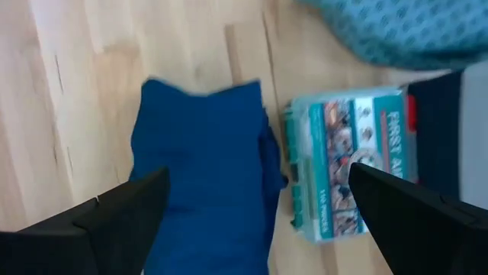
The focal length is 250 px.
the light-blue patterned cloth at pixel column 414, row 34 sideways correction:
16.0 cm to the right
jaw tips to the light-blue patterned cloth at pixel column 414, row 34 forward along the gripper's pointing direction:
16.9 cm
left/right shift for the blue cloth at pixel column 202, row 136:
4.2 cm to the left
remaining gripper advance to the blue cloth at pixel column 202, row 136:
8.4 cm
Gripper-view vertical move to the light-blue patterned cloth at pixel column 414, row 34:
up
